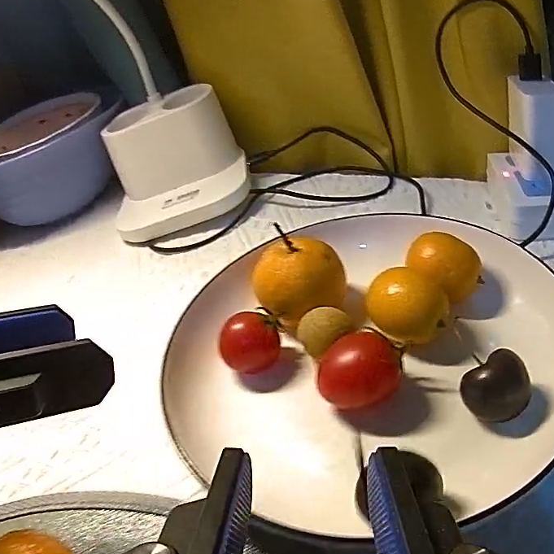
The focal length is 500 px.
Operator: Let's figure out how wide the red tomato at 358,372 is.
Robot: 1.3 inches
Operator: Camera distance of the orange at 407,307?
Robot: 8.0 inches
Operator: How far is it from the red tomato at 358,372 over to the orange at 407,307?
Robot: 1.6 inches
